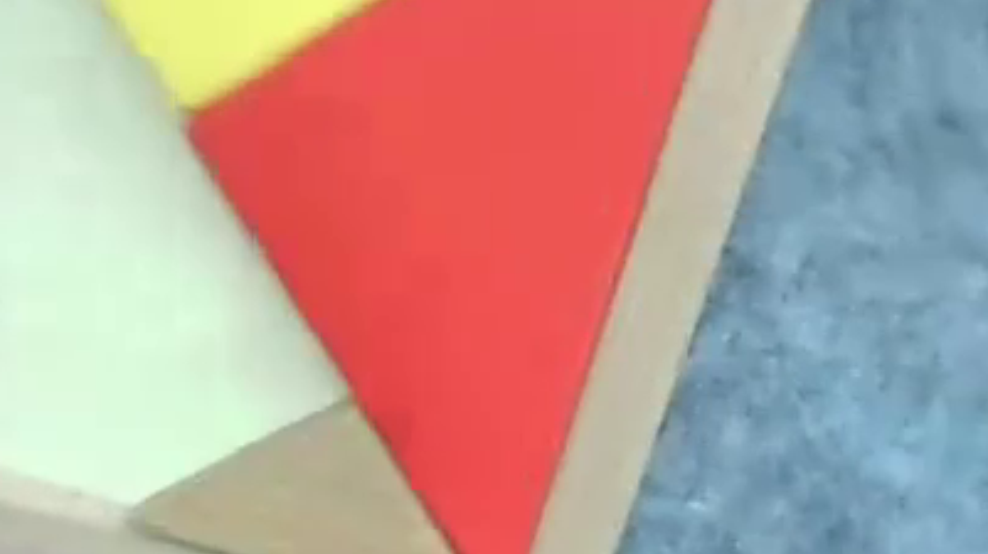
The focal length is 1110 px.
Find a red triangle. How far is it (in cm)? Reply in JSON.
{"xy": [437, 171], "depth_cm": 11.8}
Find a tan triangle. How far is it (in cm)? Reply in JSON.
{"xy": [311, 503], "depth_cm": 13.6}
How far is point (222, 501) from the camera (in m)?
0.137
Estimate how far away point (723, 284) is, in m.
0.132
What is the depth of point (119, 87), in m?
0.125
